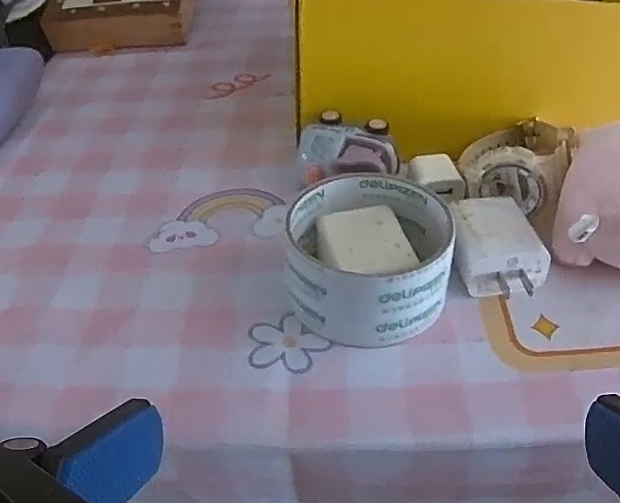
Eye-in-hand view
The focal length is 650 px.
Operator: If I'm looking through this camera, how far away is the point at (347, 108)? Roughly is fine. Answer in a sentence.
Robot: It's roughly 0.40 m from the lens.
Operator: Any idea how far the point at (246, 103) is from the point at (381, 476)? Roughly is fine. Tell me briefly.
Robot: Straight line: 0.32 m.
Operator: how far between the point at (425, 45) and the point at (517, 466)
Roughly is fine. Tell me briefly.
Robot: roughly 0.24 m
Operator: Figure out whether the point at (425, 45) or the point at (381, 476) is nearer the camera. Answer in a sentence.
Robot: Pretty sure it's the point at (381, 476).
Operator: How far is the point at (507, 218) from me, looking through this camera? Roughly is fine. Answer in a sentence.
Robot: It's about 0.34 m away.
Operator: Say the depth of the point at (246, 103). Roughly is fine. Answer in a sentence.
Robot: It's 0.50 m away.
